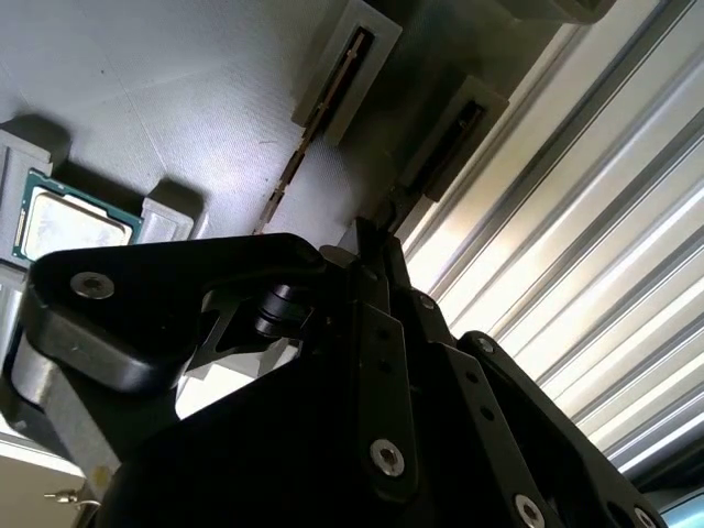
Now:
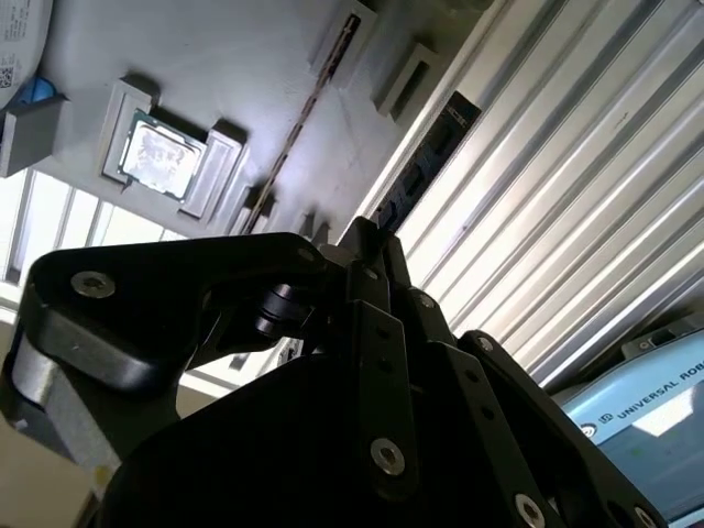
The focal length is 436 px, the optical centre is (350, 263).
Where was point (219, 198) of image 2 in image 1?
hidden
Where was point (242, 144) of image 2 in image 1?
[195, 218]
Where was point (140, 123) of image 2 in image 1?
[37, 191]
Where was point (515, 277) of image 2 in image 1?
[572, 371]
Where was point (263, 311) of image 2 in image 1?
on the gripper
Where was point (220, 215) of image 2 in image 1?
hidden
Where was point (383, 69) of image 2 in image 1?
[406, 108]
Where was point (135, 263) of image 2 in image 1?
on the gripper
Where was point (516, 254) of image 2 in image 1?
[576, 345]
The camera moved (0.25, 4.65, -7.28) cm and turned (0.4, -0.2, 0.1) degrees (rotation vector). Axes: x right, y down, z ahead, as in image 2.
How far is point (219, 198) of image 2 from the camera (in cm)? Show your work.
In image 1: hidden, so can't triangulate
Depth: about 24.0 cm
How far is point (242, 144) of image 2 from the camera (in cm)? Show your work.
In image 1: (195, 218)
Lens distortion: small
Without the rotation = (195, 218) rotated by (-0.4, 0.2, -0.1) degrees = (197, 221)
Parallax in y = 221 - 144 = 77 px
Pixels from centre = 221 - 263 = -42 px
Depth = (focal length * move down - pixels from centre * move ahead) / parallax = (436 * 4.65 - (-42) * (-7.28)) / 77 = (2027.4 - 305.76) / 77 = 1721.64 / 77 = 22.4 cm
